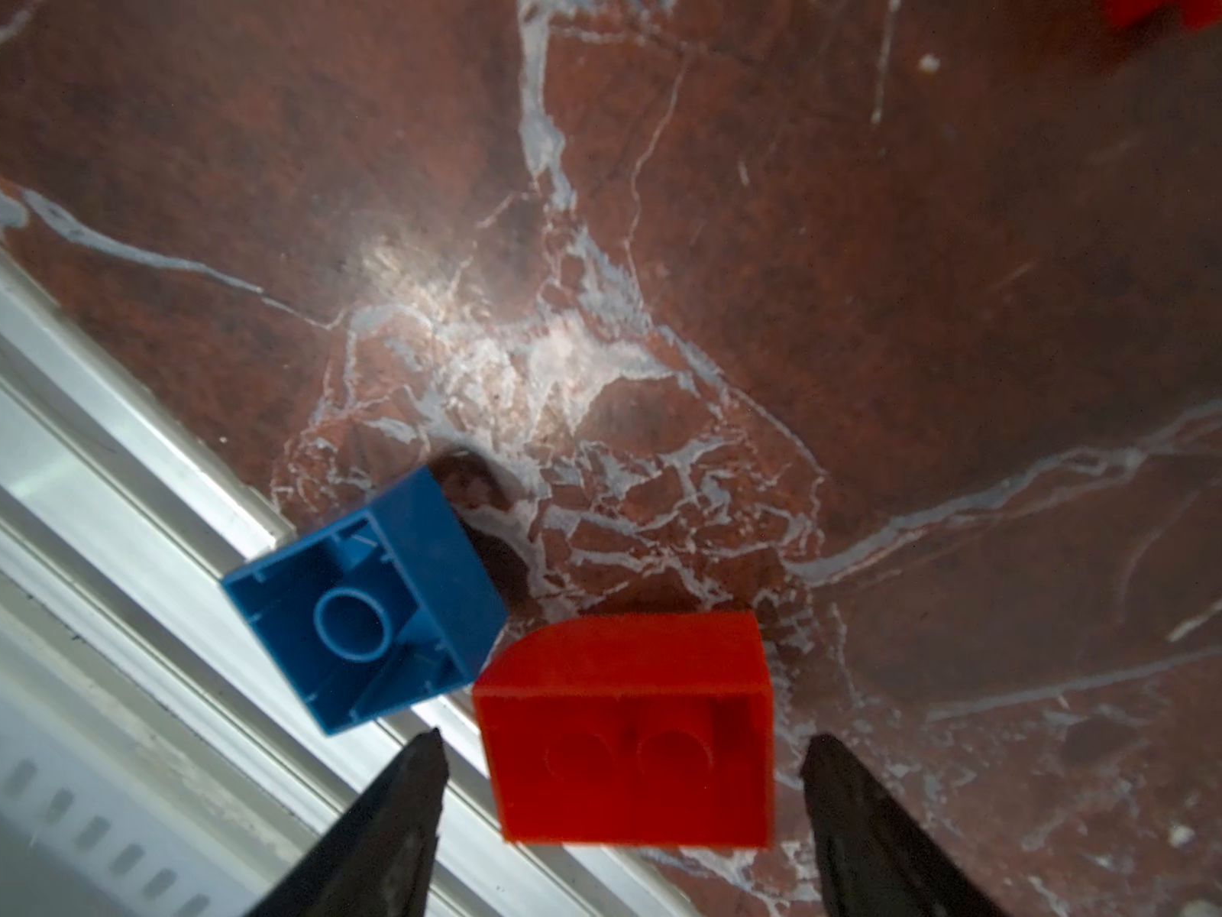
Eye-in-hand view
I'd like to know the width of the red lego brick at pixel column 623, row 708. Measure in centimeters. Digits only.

4.7

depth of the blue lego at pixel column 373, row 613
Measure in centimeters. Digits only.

9.1

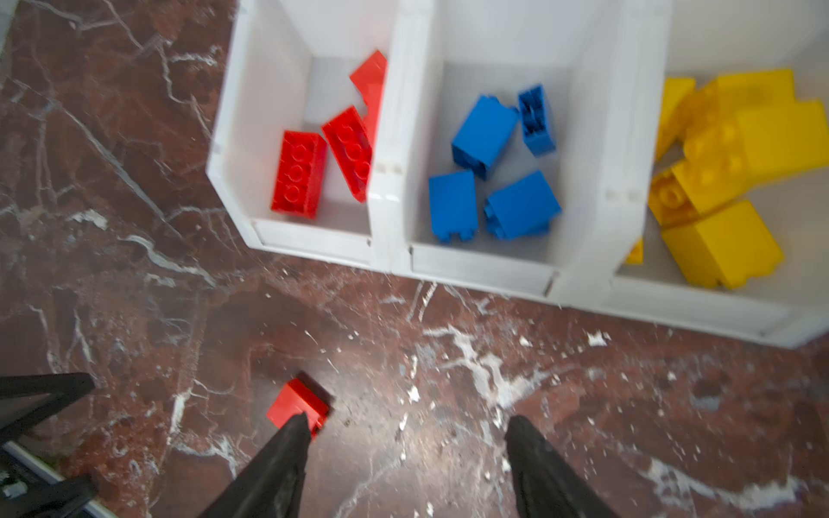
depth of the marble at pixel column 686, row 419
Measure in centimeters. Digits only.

20.1

